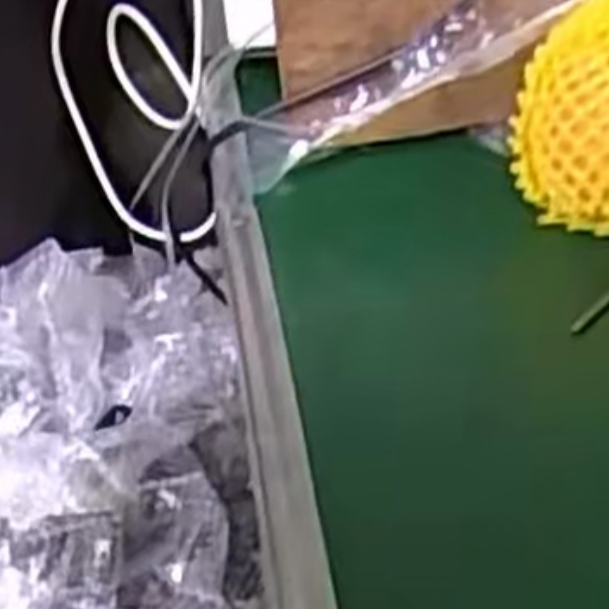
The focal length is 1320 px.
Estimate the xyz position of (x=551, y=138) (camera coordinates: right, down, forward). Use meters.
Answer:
(0.102, -0.068, 0.562)

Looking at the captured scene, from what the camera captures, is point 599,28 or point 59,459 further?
point 59,459

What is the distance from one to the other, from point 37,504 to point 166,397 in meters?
0.139

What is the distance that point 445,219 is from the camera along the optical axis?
642mm

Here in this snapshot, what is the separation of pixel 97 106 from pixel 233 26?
0.128 meters

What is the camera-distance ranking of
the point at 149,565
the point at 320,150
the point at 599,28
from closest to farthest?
the point at 599,28, the point at 320,150, the point at 149,565

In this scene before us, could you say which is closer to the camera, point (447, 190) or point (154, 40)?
point (447, 190)

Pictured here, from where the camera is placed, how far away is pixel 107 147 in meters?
0.867

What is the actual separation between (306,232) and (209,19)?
228 millimetres

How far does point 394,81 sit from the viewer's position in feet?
2.015

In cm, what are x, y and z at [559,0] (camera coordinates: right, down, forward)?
(11.0, -13.1, 59.4)

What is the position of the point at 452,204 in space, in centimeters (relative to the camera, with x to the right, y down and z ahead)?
(7.0, -4.7, 64.0)

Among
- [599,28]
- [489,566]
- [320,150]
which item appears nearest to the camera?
[489,566]

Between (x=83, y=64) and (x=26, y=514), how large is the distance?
0.304m

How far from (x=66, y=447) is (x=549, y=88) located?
1.152 feet

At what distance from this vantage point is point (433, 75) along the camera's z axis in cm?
61.3

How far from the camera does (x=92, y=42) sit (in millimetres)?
827

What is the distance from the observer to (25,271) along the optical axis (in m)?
0.914

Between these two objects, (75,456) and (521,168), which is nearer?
(521,168)

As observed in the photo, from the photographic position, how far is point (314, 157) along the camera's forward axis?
0.638 meters

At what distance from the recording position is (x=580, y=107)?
21.68 inches

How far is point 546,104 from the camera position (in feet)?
1.855

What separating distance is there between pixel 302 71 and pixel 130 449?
0.255 m
